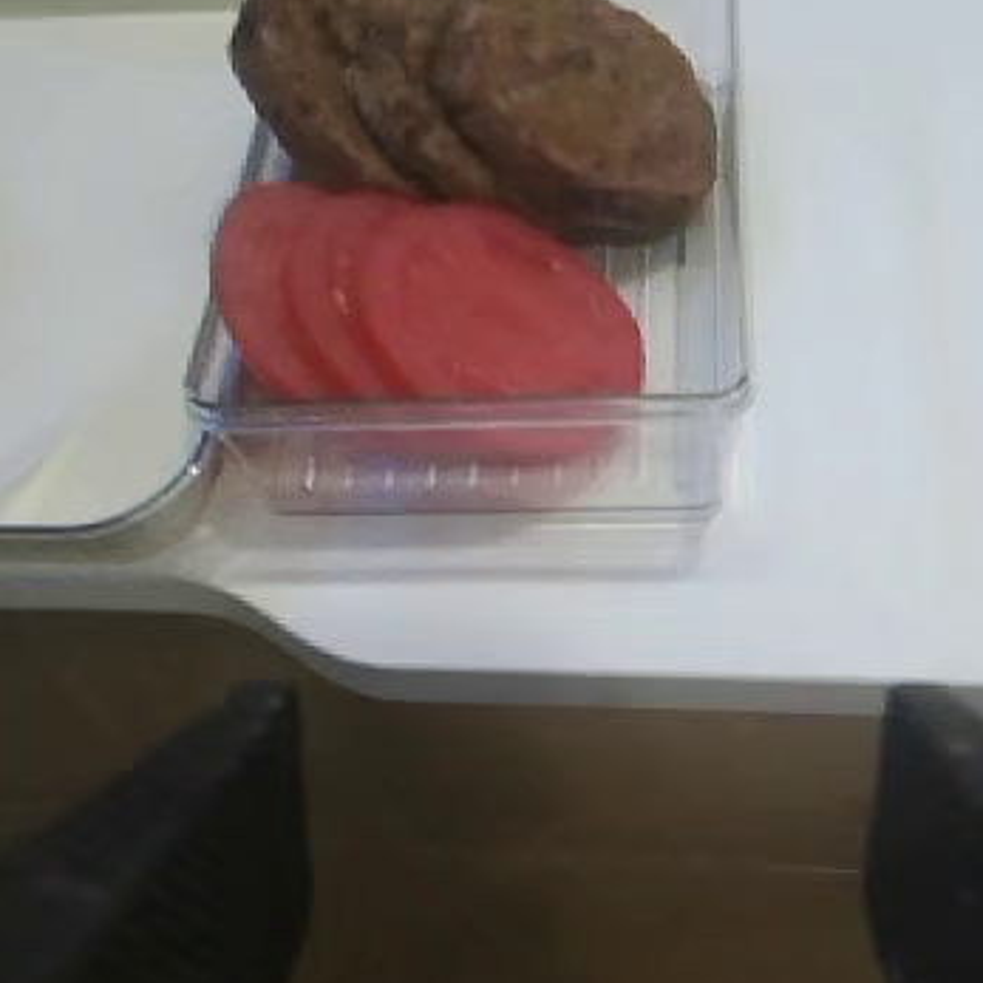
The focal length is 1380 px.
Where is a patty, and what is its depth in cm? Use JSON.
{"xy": [582, 106], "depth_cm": 39.6}
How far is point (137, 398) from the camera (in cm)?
38.8
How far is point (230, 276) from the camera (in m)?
0.34
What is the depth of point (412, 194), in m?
0.38
